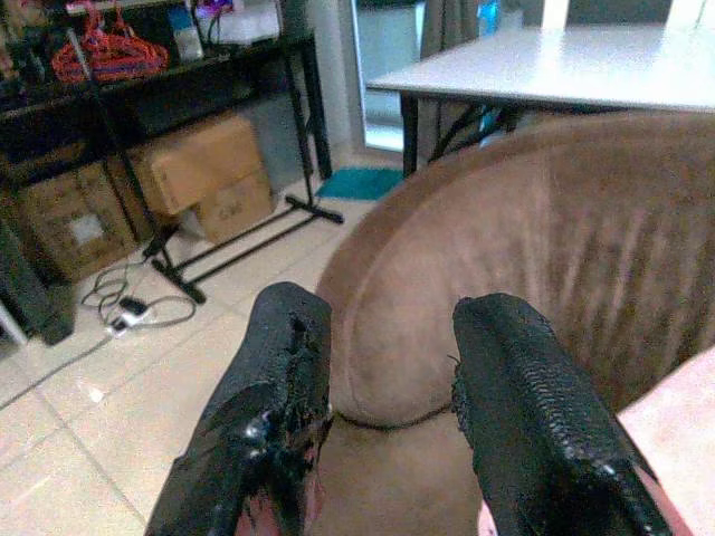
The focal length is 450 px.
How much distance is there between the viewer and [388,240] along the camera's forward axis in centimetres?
54.9

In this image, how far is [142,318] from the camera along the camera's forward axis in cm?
141.0

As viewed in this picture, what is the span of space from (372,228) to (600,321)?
305 mm

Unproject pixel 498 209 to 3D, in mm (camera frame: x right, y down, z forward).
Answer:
(171, -67, 564)

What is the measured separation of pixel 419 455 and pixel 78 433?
3.181 feet

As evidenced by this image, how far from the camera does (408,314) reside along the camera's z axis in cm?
54.7

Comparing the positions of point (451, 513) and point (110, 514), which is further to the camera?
point (110, 514)

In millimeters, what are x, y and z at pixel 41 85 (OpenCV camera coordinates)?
(-951, -530, 1332)

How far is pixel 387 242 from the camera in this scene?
0.549 meters

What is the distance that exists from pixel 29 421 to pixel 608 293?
4.494 feet

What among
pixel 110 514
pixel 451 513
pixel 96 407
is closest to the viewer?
pixel 451 513

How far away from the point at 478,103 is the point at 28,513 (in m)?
1.239

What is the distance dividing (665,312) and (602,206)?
5.61 inches

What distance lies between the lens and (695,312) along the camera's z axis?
1.672ft

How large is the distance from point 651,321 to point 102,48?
1447 mm

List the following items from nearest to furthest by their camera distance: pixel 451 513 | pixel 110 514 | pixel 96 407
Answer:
pixel 451 513
pixel 110 514
pixel 96 407

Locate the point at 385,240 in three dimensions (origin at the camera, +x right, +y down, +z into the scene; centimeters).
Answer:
(3.0, -2.8, 54.9)

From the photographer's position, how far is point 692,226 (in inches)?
19.82

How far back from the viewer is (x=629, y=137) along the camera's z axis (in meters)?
0.546

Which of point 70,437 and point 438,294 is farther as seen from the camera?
point 70,437

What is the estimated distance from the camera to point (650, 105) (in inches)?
24.99

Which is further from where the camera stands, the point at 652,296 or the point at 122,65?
the point at 122,65

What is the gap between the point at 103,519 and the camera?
93.1cm
